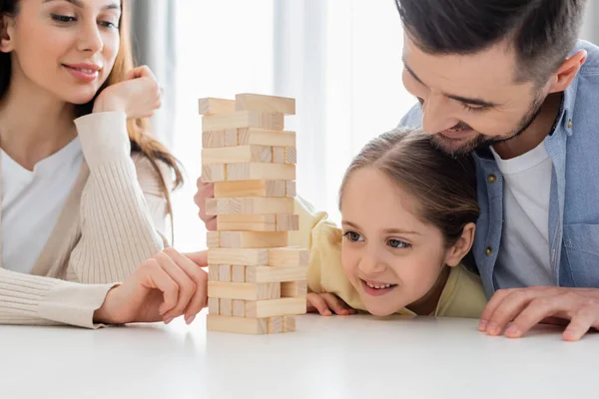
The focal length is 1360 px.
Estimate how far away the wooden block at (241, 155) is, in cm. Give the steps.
Edge pixels: (201, 155), (271, 153)
Real size ≈ 6.0 cm
Size in the image = √((271 - 201)² + (155 - 153)²) = 70 px
Depth = focal length · real size / size in the image = 1360 · 6.0 / 70 = 116.6 cm
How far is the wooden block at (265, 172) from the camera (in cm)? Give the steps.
Edge pixels: (226, 171), (295, 171)
Real size ≈ 6.0 cm
Size in the image = 295 - 226 = 69 px
Depth = focal length · real size / size in the image = 1360 · 6.0 / 69 = 118.3 cm
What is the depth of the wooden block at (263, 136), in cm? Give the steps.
Edge pixels: (238, 136), (295, 138)
Real size ≈ 5.0 cm
Size in the image = √((295 - 238)² + (138 - 136)²) = 57 px
Depth = focal length · real size / size in the image = 1360 · 5.0 / 57 = 119.3 cm
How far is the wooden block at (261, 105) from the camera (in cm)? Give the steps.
Edge pixels: (235, 101), (295, 106)
Real size ≈ 5.3 cm
Size in the image = √((295 - 235)² + (106 - 101)²) = 60 px
Depth = focal length · real size / size in the image = 1360 · 5.3 / 60 = 120.1 cm
